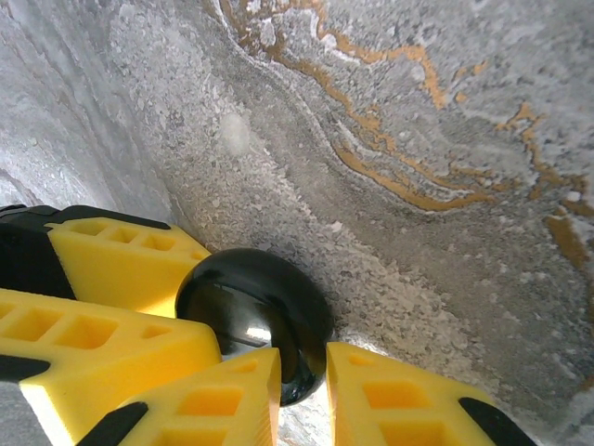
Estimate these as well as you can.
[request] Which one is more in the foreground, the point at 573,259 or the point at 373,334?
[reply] The point at 573,259
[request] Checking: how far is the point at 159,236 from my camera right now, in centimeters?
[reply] 13.0cm
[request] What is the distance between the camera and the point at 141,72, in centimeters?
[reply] 12.0cm
